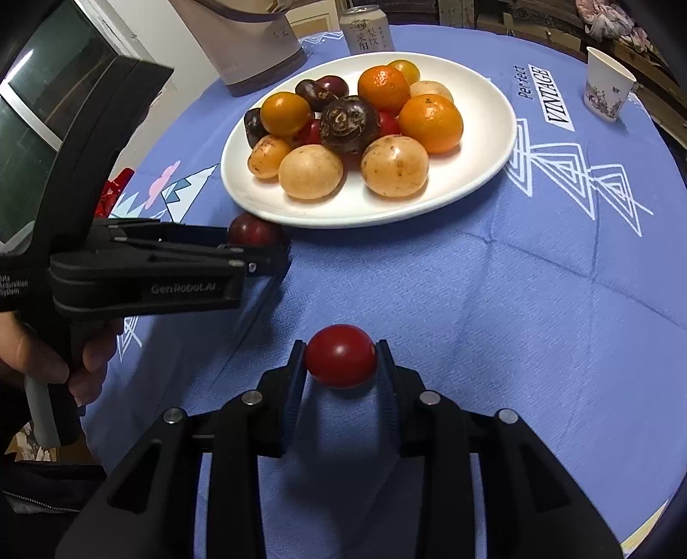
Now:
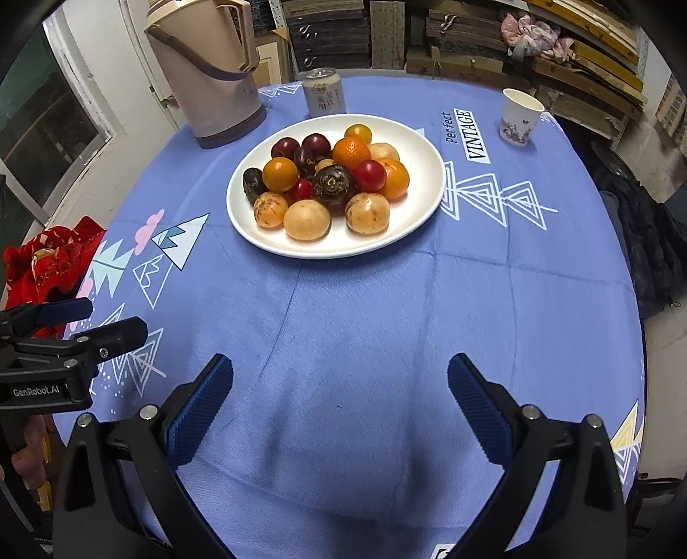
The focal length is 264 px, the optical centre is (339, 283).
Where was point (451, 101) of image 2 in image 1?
[526, 57]
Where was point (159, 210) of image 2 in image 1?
[176, 162]
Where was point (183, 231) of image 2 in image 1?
[189, 184]
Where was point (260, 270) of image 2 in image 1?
hidden
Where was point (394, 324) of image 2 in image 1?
[406, 341]
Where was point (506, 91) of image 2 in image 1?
[591, 50]
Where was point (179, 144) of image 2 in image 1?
[212, 94]
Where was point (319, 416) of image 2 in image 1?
hidden
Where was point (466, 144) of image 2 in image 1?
[544, 103]
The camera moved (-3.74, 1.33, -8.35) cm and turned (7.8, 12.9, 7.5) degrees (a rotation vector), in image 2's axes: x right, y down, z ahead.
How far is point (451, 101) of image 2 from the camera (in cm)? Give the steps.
In image 1: (526, 57)
Lens distortion: too large to triangulate
Estimated depth ≈ 39.0 cm
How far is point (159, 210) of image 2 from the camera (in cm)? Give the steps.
In image 1: (176, 162)
Lens distortion: too large to triangulate
Estimated depth ≈ 35.7 cm
